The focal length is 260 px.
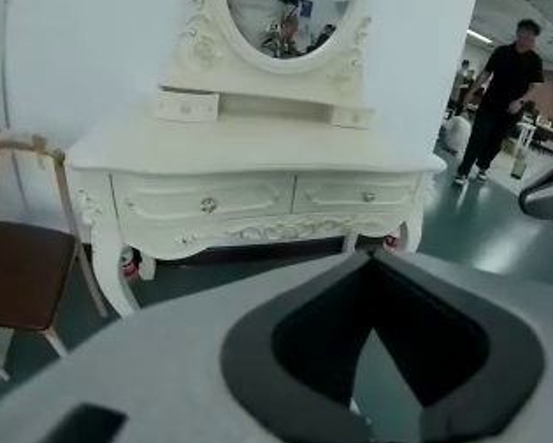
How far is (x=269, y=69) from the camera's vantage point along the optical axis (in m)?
0.840

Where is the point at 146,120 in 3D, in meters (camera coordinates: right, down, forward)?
(-0.379, -0.257, 0.720)

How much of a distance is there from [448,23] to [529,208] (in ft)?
4.116

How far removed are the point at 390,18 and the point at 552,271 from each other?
215.6cm

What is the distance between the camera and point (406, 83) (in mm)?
988

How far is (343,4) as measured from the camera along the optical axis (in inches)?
29.59

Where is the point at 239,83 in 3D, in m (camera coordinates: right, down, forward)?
(-0.145, -0.447, 0.831)

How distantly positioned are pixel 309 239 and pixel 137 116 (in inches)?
40.32

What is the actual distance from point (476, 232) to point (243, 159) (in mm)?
2024

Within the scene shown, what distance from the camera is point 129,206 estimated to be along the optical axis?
619mm

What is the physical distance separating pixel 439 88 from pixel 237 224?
117.3 centimetres

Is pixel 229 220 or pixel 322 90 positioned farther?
pixel 322 90

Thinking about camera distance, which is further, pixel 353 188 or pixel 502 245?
pixel 502 245

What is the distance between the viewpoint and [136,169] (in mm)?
555

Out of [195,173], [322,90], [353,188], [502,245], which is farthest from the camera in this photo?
[502,245]

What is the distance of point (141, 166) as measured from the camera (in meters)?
0.557

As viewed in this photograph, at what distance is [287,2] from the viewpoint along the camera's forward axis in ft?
2.422

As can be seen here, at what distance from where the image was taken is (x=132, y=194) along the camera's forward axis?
599mm

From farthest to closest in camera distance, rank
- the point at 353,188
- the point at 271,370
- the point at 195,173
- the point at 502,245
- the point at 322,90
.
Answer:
the point at 502,245, the point at 322,90, the point at 353,188, the point at 195,173, the point at 271,370

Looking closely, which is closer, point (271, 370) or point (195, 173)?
point (271, 370)

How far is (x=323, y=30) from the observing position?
81.3 cm

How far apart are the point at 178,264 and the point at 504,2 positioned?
16.340ft

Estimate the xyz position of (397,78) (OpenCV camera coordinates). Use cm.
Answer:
(51.8, -61.7, 96.1)
